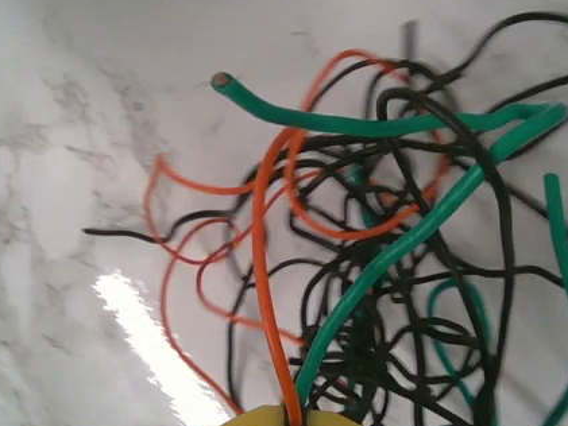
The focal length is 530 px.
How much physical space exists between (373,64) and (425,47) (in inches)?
0.82

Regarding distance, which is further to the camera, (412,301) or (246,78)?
(246,78)

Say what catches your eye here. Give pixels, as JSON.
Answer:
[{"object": "cables", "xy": [398, 258]}]

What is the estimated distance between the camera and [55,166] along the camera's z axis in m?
0.254

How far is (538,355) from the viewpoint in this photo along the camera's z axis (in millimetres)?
179

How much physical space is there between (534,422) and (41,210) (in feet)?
0.743

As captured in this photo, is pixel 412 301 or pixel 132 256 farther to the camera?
pixel 132 256

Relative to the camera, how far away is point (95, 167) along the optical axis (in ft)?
0.811

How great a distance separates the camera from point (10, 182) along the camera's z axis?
26.2 cm

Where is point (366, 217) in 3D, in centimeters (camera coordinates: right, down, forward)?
(3.1, 0.2, 20.2)

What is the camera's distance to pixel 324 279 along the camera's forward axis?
0.207 metres

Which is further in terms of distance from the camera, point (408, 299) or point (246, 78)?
point (246, 78)

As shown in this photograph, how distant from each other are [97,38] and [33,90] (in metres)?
0.043

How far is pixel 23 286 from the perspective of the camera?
0.250 meters

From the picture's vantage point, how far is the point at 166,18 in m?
0.247

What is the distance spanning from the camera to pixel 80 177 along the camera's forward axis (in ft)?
0.817

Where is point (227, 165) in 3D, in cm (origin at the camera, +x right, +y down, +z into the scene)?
(-2.4, -2.0, 22.7)

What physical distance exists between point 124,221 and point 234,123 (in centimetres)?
6.6
